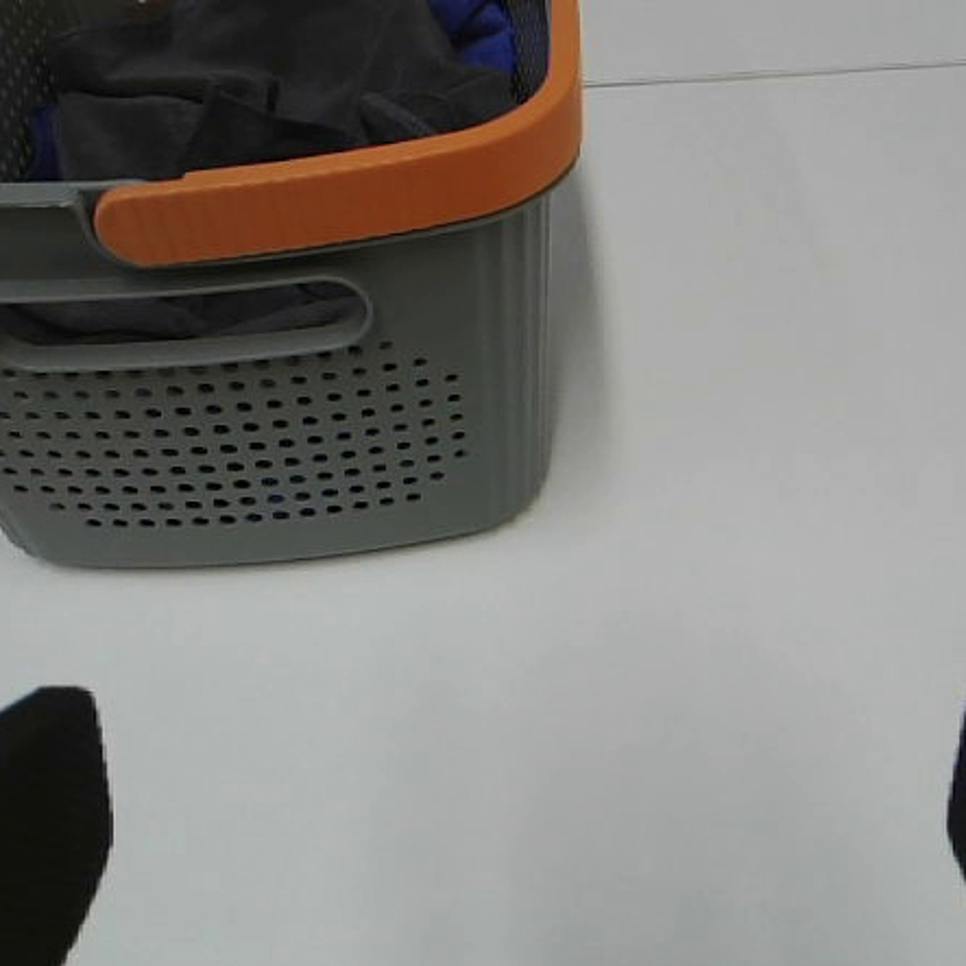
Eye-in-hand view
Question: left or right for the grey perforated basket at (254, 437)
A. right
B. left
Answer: B.

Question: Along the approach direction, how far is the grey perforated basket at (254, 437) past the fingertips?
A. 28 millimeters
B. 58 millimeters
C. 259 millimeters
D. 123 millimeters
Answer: C.

